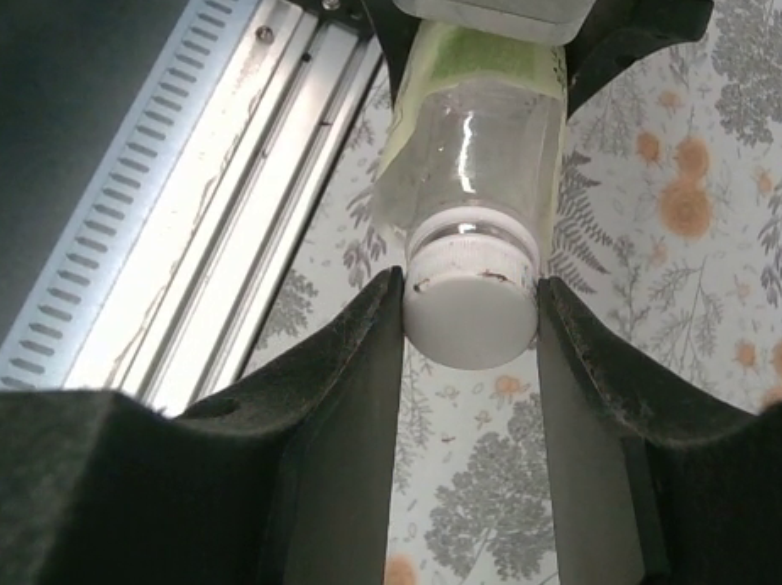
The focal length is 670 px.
- Is the white cap near (469, 289) narrow enough for a parallel gripper with a 6 cm stroke?
- Yes.
- Which direction on screen, down or up, brings the white cap near (469, 289) to the bottle?
- Up.
